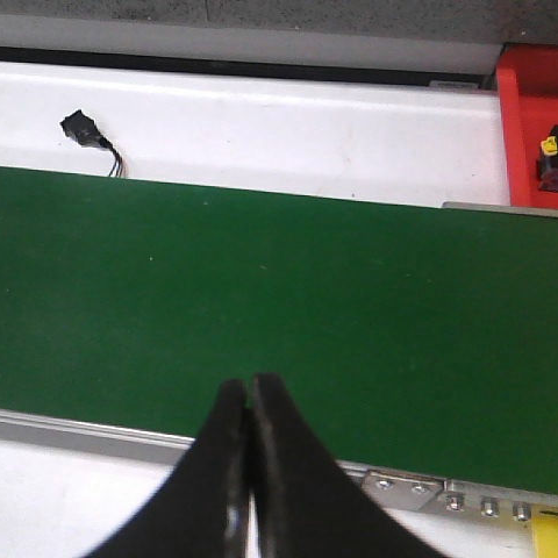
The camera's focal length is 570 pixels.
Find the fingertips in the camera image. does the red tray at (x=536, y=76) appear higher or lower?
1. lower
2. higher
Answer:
2.
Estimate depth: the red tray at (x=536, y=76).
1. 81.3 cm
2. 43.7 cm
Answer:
2.
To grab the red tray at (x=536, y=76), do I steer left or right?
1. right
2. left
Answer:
1.
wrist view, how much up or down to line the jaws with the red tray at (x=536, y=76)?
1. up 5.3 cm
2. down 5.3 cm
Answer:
1.
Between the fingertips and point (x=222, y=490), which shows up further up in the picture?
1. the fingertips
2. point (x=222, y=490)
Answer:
1.
